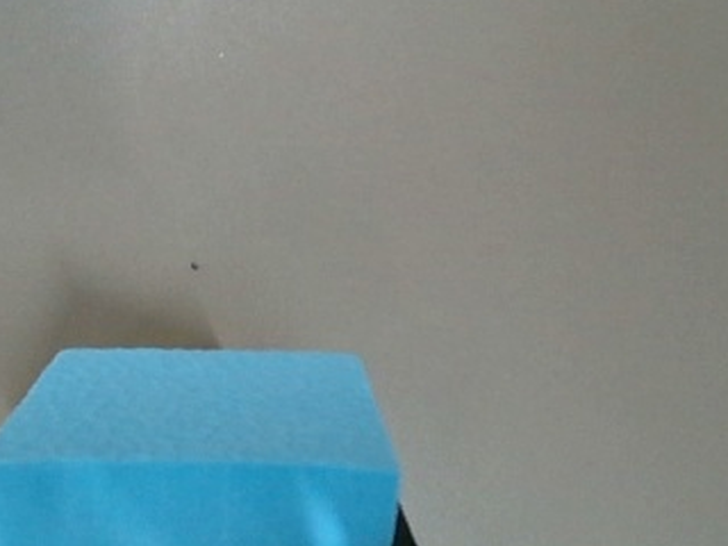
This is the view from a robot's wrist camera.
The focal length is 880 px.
Q1. Which is farther away in this picture, the spot at pixel column 48, row 513 or the spot at pixel column 44, row 19? Tell me briefly.
A1. Farther: the spot at pixel column 44, row 19

Q2. Please compare the spot at pixel column 576, row 331 and the spot at pixel column 12, row 137 and say which is nearer to the camera. Tell me briefly.
A2. It's the spot at pixel column 12, row 137.

Q3. how far away is the spot at pixel column 408, row 487 from the camera in this shot
Report lengths in cm. Tell me briefly.
A3. That's 39.1 cm.

Q4. In this image, is the spot at pixel column 540, row 271 over 60 cm away from the camera?
A4. no

Q5. Depth to the spot at pixel column 180, row 258, please. Report lengths in cm. Tell me briefly.
A5. That's 34.9 cm.

